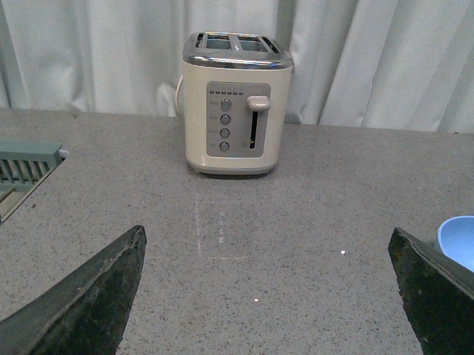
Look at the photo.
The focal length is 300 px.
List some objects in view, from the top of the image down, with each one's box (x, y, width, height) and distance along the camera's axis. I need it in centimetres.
white curtain: [0, 0, 474, 132]; 62.2 cm
cream toaster: [182, 33, 111, 142]; 39.3 cm
green dish rack: [0, 141, 62, 82]; 54.1 cm
blue bowl: [438, 216, 36, 56]; 34.8 cm

